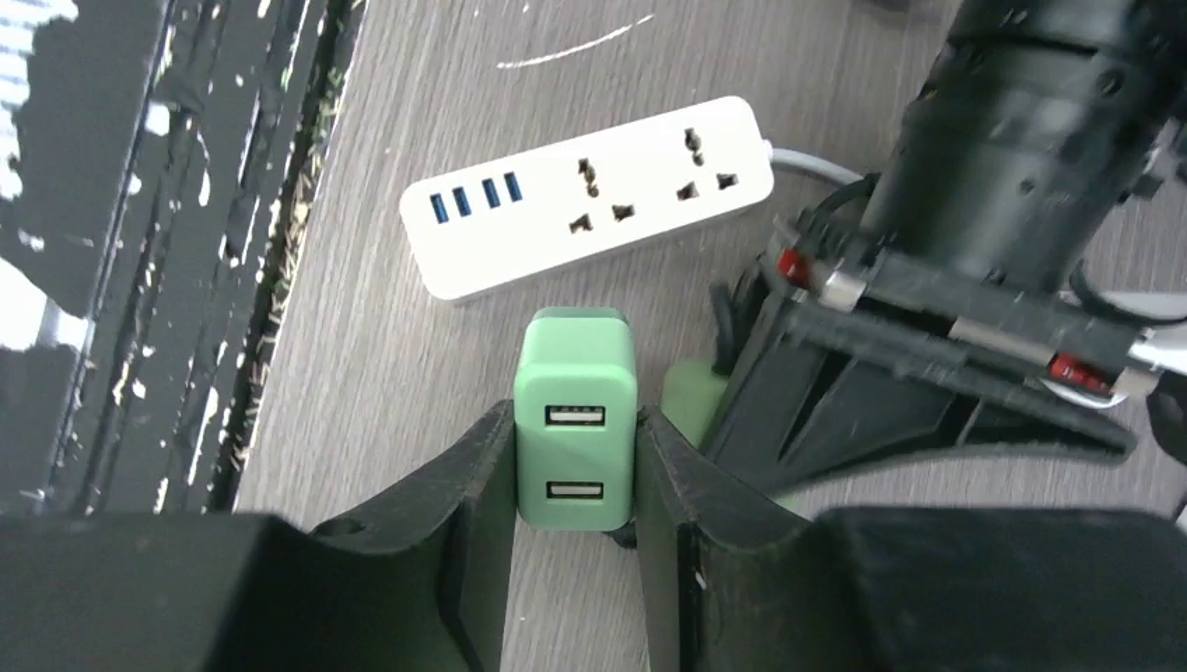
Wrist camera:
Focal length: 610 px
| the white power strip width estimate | 4.9 centimetres. |
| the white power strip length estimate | 16.0 centimetres. |
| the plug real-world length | 5.2 centimetres. |
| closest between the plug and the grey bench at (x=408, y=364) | The plug. |
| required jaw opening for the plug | 2.5 centimetres. |
